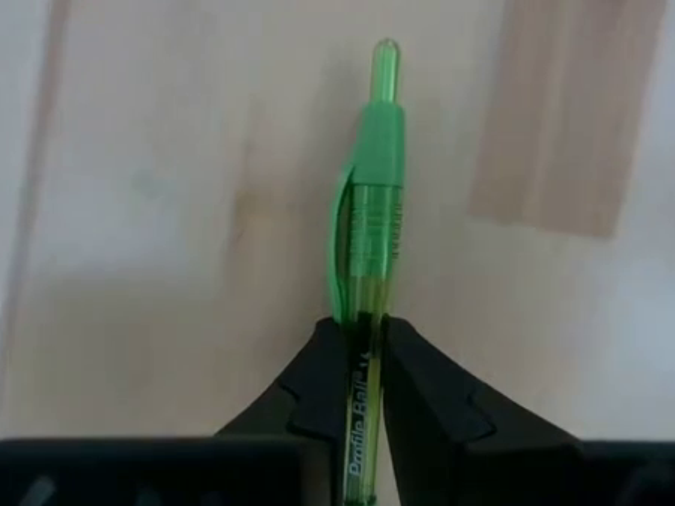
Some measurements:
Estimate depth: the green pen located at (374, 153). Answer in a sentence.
The depth of the green pen located at (374, 153) is 9.1 centimetres.
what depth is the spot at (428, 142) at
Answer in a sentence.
In camera coordinates, the spot at (428, 142) has a depth of 9.6 centimetres.
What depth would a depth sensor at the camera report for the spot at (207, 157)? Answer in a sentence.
Seen from the camera, the spot at (207, 157) lies at a depth of 9.2 centimetres.
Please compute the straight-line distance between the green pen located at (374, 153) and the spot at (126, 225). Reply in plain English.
Straight-line distance, the green pen located at (374, 153) to the spot at (126, 225): 4.9 centimetres.
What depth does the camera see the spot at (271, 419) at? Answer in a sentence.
The distance from the camera to the spot at (271, 419) is 6.3 centimetres.
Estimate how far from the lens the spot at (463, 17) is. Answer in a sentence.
The scene depth at the spot at (463, 17) is 9.4 centimetres.
